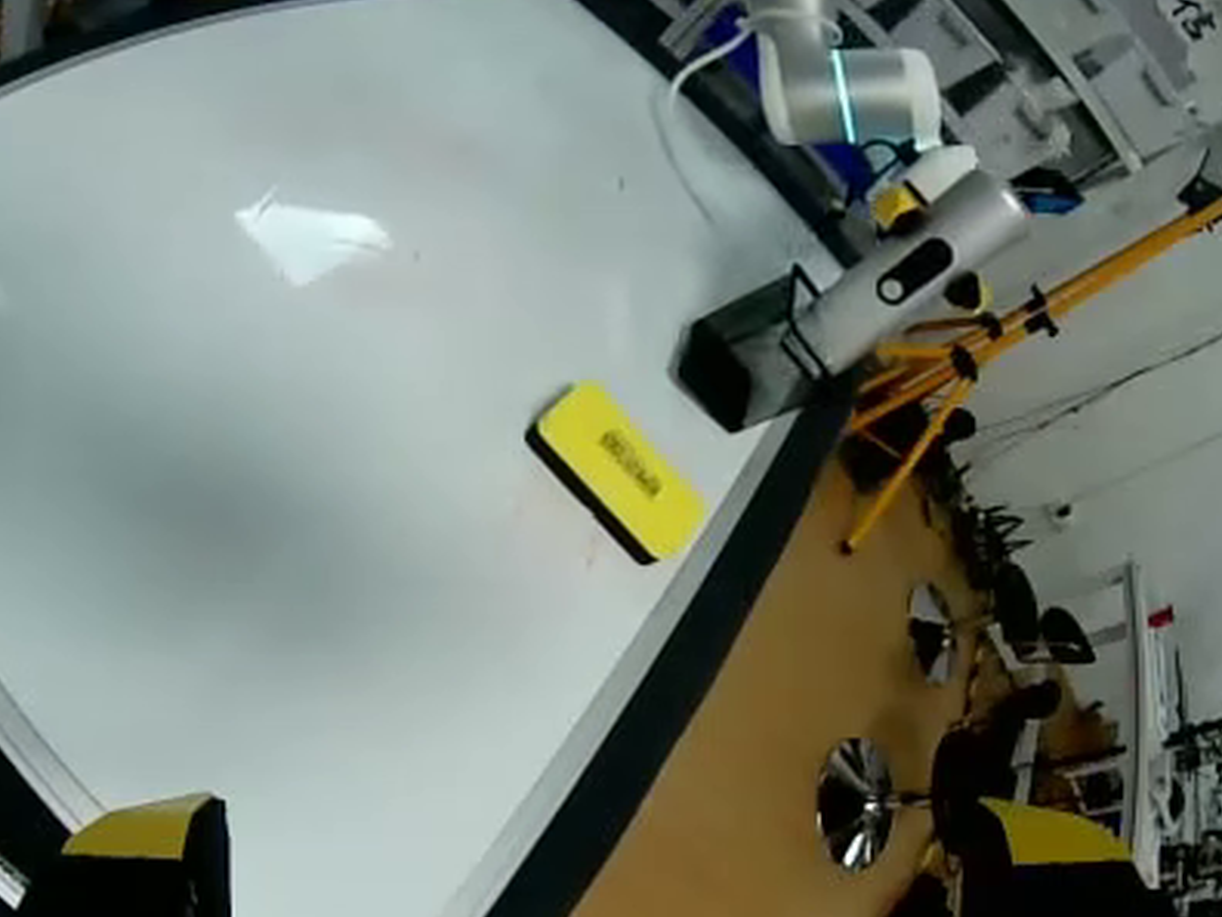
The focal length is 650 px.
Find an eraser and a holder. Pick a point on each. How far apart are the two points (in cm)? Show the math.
Eraser: at (621, 470), depth ≈ 37.0 cm
Holder: at (742, 350), depth ≈ 43.3 cm
Offset in the image plane ≈ 12.6 cm
Depth offset = 43.3 - 37.0 = 6.3 cm
Distance = √(offset in the image plane² + depth offset²) = √(12.6² + 6.3²) = 14.1 cm
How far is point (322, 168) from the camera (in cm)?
35.2
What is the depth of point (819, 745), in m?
1.574
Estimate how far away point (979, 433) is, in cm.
245.9
